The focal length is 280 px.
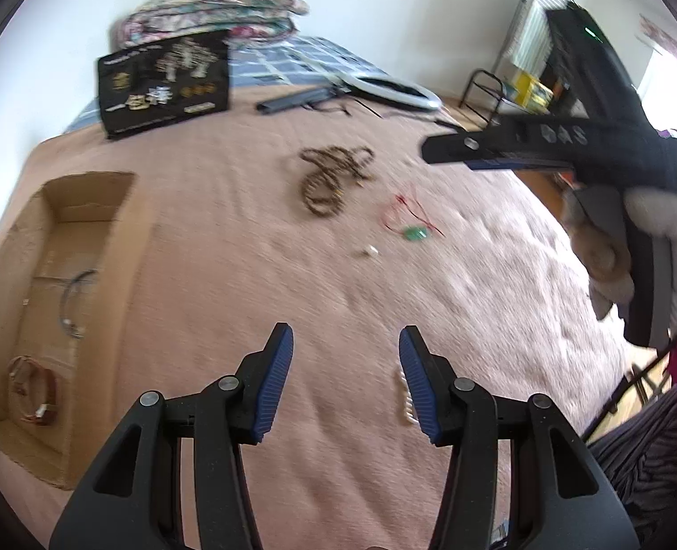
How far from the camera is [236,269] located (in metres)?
0.223

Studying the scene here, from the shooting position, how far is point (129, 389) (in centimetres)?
14.9

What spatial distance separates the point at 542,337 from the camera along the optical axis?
0.238 meters

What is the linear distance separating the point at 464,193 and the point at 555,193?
1.462 m

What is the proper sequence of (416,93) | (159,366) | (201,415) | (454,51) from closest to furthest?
(201,415) → (159,366) → (416,93) → (454,51)

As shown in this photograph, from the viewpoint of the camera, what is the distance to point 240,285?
8.47 inches

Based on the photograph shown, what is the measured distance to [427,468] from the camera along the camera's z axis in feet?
0.521

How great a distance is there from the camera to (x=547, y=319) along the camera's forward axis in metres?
0.252

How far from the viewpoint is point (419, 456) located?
16.4 cm

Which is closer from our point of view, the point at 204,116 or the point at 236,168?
the point at 236,168

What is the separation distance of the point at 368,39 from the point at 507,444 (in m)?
1.920

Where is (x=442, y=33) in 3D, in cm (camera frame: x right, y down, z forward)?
(72.7, -167.8, 126.0)

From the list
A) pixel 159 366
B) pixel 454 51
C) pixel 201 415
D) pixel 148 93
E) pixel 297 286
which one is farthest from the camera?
pixel 454 51

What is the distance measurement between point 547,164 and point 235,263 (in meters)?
0.232

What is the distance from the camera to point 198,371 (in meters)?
0.172

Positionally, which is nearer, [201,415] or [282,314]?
[201,415]

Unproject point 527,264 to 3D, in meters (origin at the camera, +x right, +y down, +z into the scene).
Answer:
(0.244, -0.011, 0.297)

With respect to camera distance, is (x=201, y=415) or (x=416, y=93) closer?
(x=201, y=415)

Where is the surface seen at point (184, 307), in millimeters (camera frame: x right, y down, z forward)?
(-123, 27, 195)

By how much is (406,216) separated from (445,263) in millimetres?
70

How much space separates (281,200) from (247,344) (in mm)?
157

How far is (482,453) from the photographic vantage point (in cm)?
4.9

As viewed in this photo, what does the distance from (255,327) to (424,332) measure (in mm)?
136
